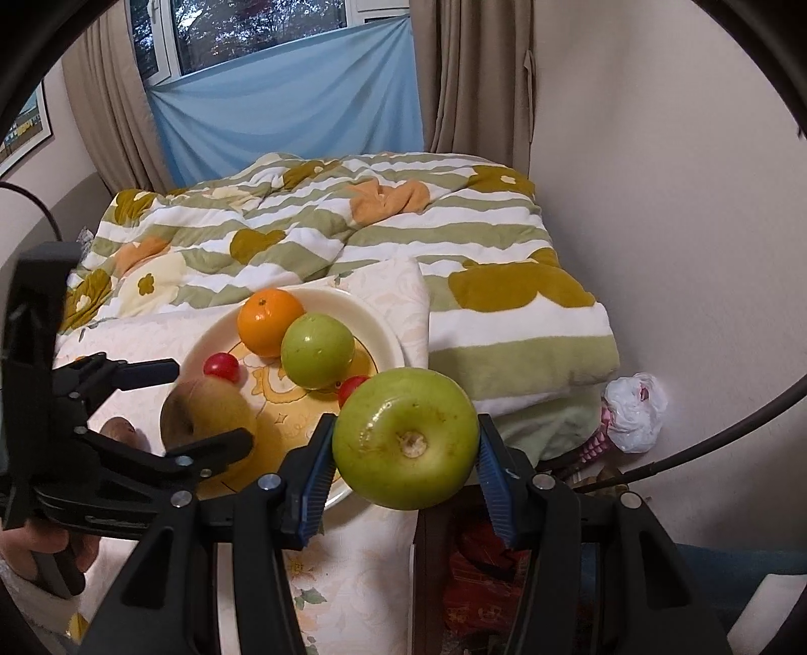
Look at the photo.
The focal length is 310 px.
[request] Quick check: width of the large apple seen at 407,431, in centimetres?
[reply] Around 4.7 cm across.
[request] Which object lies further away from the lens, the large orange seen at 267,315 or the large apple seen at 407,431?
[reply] The large orange is farther.
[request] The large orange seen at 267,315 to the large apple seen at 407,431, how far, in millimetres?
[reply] About 175 mm, straight-line.
